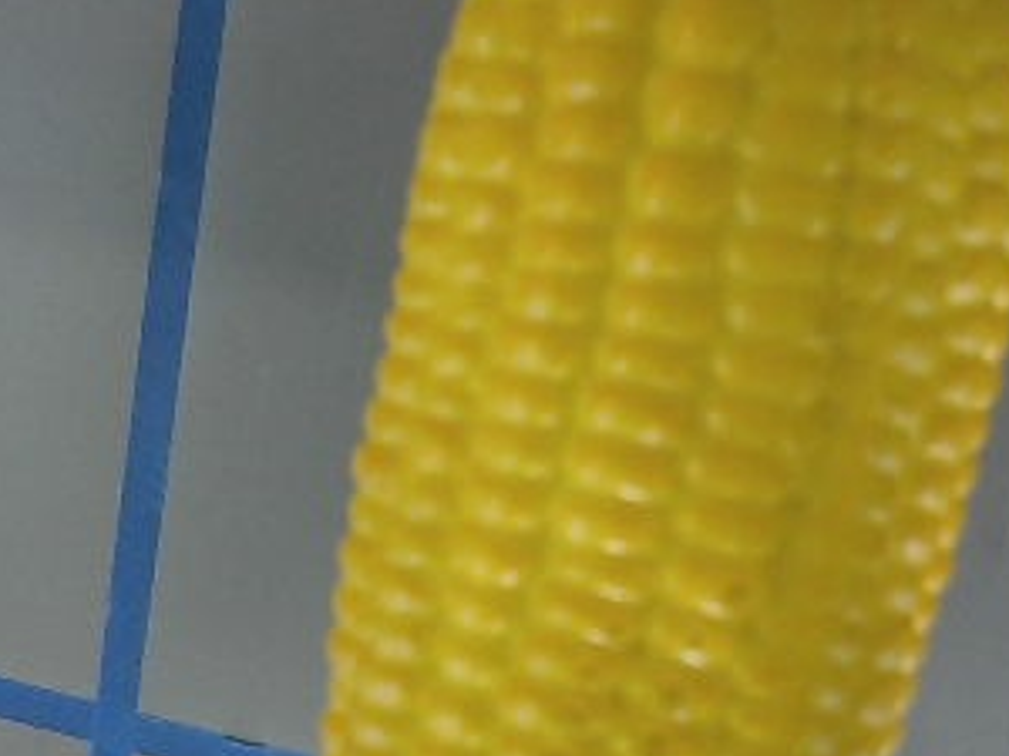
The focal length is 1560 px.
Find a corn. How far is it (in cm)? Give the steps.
Pixel: (734, 159)
Edges: (357, 487), (933, 607)
Apparent size = sqrt((933 - 357)^2 + (607 - 487)^2) = 588 px
Actual size ≈ 4.9 cm
Distance = focal length * actual size / apparent size = 1560 * 4.9 / 588 = 13.0 cm
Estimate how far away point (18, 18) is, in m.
0.320
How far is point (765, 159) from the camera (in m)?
0.119
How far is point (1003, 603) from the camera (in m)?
0.303
